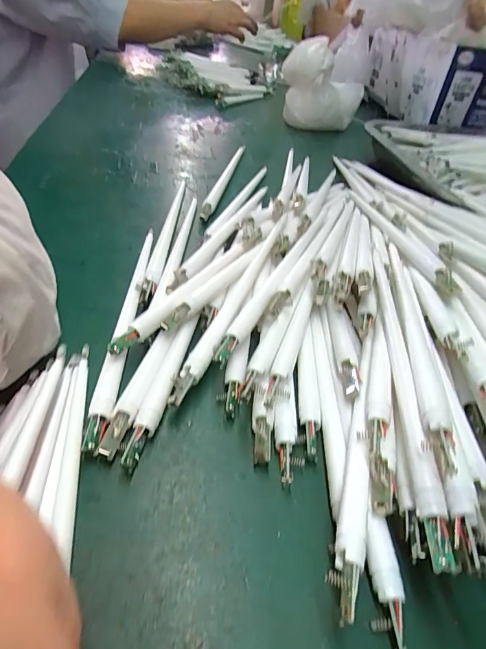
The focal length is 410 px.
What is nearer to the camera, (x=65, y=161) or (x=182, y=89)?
(x=65, y=161)

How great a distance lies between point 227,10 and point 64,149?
0.695m

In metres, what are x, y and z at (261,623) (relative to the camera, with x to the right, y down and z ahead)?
(0.007, 0.111, 0.152)

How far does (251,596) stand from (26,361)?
149 millimetres

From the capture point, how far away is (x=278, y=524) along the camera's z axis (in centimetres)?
18.0

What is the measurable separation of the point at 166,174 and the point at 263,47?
3.088 ft

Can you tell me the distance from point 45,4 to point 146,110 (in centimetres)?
34.5

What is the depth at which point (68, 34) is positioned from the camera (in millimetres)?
791

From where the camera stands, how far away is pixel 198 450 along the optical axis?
7.99 inches

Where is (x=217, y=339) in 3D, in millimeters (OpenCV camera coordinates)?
(-15, 9, 232)

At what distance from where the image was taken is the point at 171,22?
37.37 inches

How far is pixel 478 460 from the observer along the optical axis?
0.178 metres

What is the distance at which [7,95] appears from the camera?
913mm

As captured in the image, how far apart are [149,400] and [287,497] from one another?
0.268ft

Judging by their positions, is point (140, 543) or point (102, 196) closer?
point (140, 543)

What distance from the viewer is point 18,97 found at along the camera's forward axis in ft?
3.001

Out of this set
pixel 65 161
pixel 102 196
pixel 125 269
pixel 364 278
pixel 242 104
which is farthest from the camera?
pixel 242 104

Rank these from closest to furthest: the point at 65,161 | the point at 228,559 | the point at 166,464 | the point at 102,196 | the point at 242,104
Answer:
the point at 228,559 < the point at 166,464 < the point at 102,196 < the point at 65,161 < the point at 242,104

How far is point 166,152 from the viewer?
480mm

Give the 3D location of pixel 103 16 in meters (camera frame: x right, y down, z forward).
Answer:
(-0.266, -0.586, 0.780)

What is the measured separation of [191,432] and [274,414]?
0.044m

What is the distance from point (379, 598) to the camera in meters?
0.157

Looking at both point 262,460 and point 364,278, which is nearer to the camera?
point 262,460
